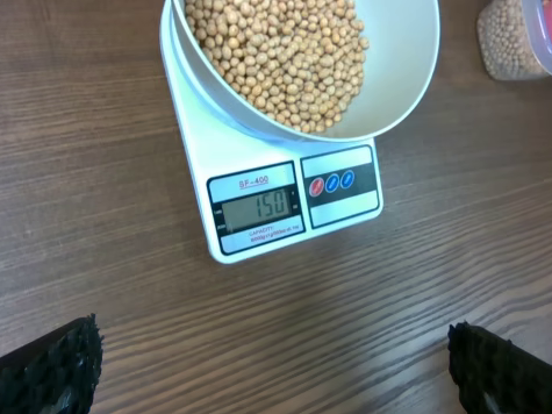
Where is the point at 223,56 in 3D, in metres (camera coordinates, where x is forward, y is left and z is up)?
(0.227, 0.031, 0.090)

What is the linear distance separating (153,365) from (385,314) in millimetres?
194

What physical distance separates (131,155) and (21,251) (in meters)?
0.089

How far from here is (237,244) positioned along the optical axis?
0.876 feet

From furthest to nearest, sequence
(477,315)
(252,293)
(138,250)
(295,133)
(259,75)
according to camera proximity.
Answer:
(477,315)
(252,293)
(138,250)
(259,75)
(295,133)

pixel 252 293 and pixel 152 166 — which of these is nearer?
pixel 152 166

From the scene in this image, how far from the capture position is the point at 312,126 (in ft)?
0.824

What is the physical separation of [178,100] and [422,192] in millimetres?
234

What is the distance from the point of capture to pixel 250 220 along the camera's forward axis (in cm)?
27.0

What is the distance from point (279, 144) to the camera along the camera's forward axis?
27.4 centimetres

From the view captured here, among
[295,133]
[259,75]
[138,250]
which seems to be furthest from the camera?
[138,250]

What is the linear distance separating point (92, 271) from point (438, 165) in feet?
1.026

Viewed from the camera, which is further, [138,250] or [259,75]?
[138,250]

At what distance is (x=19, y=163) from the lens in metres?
0.234

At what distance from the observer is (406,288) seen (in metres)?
0.340

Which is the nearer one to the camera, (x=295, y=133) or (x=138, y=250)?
(x=295, y=133)

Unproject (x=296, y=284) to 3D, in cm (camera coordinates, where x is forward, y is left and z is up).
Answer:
(30.0, -1.7, -6.1)

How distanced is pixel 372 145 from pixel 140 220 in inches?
7.42

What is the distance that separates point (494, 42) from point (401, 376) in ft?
1.102

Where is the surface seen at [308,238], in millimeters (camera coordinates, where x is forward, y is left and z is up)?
(291, -25, -25)

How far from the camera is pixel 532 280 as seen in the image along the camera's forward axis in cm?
40.8

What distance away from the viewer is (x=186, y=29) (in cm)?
17.1

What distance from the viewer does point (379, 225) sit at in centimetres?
33.3
